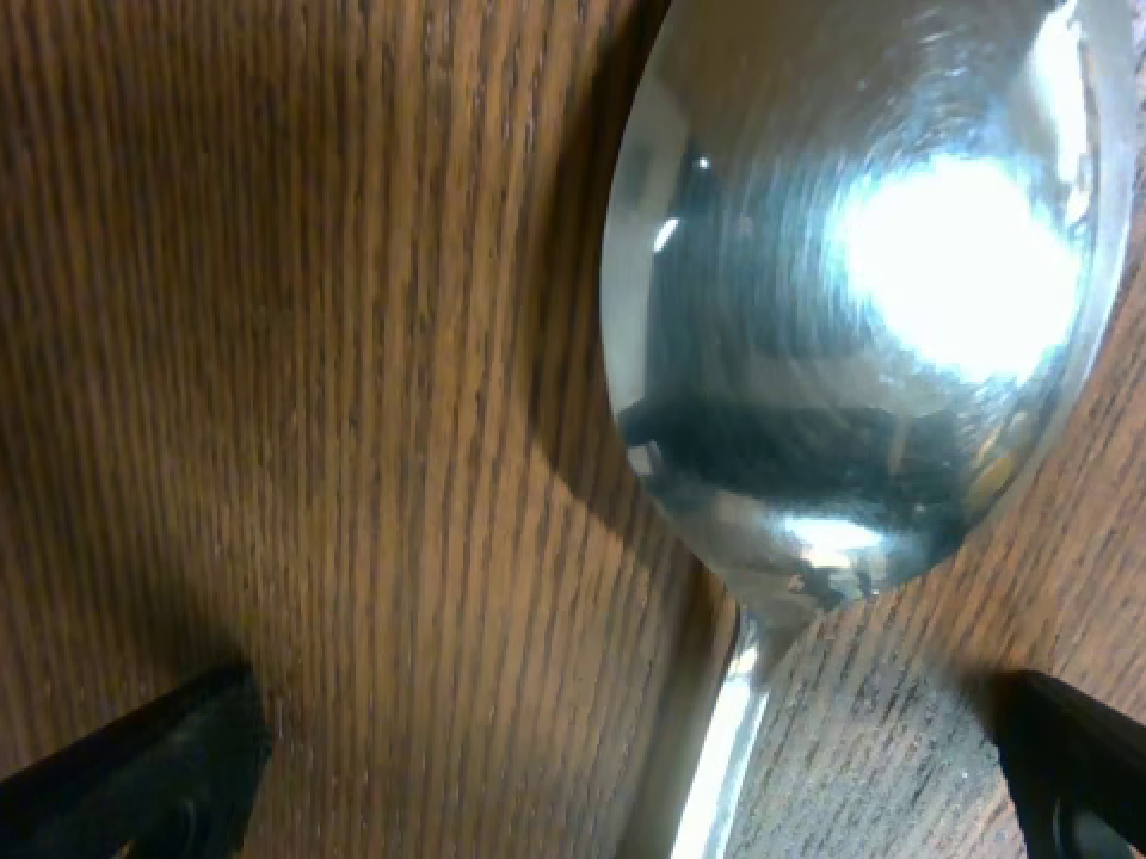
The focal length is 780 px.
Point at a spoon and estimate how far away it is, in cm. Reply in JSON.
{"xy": [865, 230], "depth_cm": 6.1}
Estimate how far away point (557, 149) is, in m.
0.067
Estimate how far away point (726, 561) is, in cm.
7.2
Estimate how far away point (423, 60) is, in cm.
6.5
